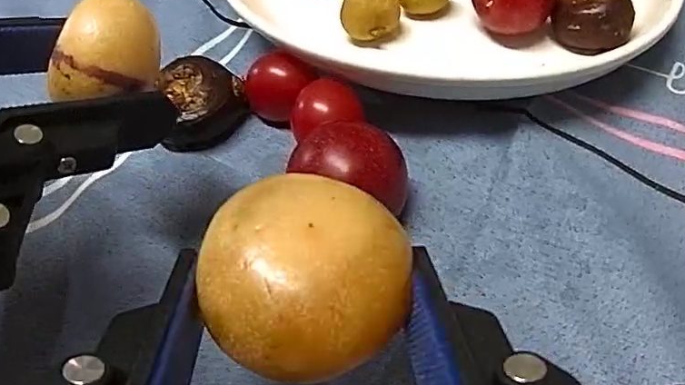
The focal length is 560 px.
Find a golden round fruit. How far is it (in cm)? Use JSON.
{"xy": [302, 281], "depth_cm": 9.7}
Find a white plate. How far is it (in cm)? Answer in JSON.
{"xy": [286, 5], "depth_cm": 29.6}
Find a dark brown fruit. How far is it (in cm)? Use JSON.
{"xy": [589, 18], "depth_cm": 22.2}
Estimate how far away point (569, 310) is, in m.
0.16
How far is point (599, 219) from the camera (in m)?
0.18
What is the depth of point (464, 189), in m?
0.20
